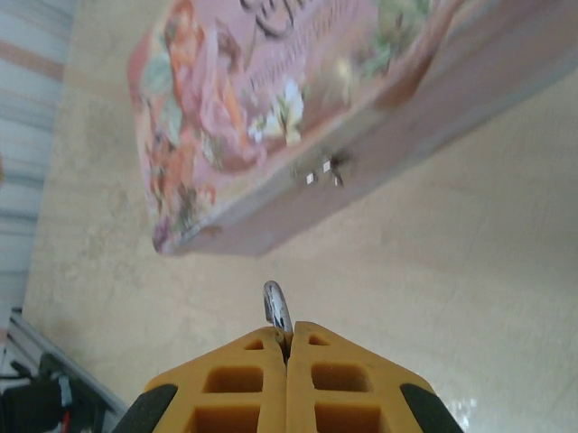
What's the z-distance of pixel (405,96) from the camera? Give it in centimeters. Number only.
14.2
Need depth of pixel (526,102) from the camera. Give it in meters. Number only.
0.178
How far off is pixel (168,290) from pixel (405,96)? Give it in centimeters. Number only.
29.7
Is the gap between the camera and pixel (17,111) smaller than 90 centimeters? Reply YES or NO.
YES.
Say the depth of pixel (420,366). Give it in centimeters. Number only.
19.4
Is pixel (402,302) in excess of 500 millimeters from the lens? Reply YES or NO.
NO.
